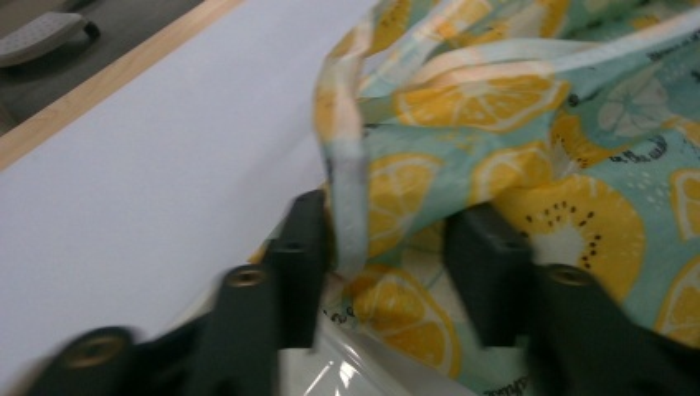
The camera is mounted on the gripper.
the point at column 22, row 78 camera distance = 141.3 cm
the point at column 94, row 190 depth (from camera) = 25.8 cm
far object the point at column 207, row 71 vs the point at column 454, row 127 = the point at column 207, row 71
